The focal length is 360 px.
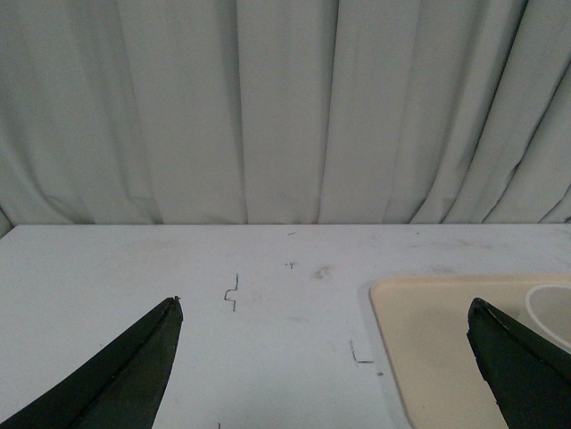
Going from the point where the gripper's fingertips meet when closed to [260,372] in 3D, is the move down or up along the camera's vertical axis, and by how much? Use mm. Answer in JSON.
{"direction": "down", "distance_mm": 136}

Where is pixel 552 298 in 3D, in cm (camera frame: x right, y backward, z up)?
(27.3, -36.0, -8.0)

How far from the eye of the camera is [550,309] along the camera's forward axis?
14.57 inches

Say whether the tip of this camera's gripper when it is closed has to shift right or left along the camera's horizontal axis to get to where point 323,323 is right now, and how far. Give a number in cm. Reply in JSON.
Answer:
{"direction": "right", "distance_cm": 3.7}

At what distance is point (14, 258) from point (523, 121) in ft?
2.505

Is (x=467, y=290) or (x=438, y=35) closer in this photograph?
(x=438, y=35)

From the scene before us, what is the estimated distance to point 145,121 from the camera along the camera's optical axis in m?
0.483

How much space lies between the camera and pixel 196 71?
0.453 m

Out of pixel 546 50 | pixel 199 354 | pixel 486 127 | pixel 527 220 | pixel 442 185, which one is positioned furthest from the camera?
pixel 527 220

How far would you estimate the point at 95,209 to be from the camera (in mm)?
576

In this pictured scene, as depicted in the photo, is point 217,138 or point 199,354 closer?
point 199,354

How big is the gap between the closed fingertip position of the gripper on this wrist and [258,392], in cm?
28.9

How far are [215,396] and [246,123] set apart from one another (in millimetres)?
336

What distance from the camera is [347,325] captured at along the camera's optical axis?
0.422 metres

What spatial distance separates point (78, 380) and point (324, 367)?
1.108 feet

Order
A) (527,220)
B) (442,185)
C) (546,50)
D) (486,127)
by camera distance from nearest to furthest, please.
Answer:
(546,50) → (486,127) → (442,185) → (527,220)

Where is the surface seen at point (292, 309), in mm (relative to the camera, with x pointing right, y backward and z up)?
(9, -443, -112)

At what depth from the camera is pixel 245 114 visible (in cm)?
48.1

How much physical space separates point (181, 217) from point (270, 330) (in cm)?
26.7

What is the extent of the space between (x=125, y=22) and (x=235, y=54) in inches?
5.19

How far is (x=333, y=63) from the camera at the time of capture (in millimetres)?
451

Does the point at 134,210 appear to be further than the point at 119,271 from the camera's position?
Yes

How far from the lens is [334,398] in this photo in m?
0.342

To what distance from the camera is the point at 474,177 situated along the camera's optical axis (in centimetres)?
54.2

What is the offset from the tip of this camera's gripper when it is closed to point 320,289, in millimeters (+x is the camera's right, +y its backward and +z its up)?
(38, -373, -71)

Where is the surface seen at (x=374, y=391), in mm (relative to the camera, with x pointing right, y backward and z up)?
(87, -348, -168)

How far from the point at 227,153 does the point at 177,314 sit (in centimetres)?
44.2
